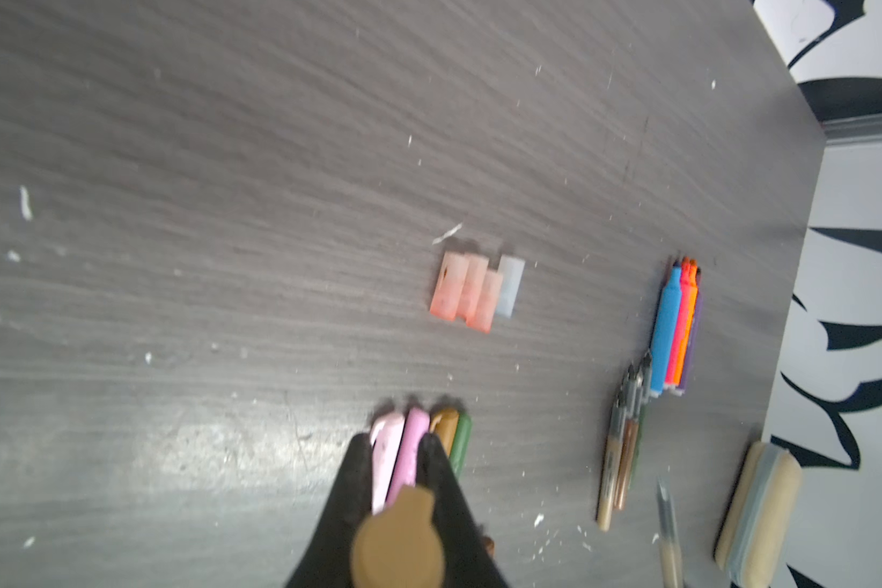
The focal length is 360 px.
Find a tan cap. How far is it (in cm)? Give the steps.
Location: (397, 546)
Edges: (355, 537), (438, 537)
Span in pixels = 438 − 355 = 83 px
Physical span ≈ 1.4 cm
Depth = focal length × physical span ÷ span in pixels = 360 × 1.4 ÷ 83 = 6.1 cm
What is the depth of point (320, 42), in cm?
17.2
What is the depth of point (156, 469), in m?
0.156
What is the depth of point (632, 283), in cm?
32.7
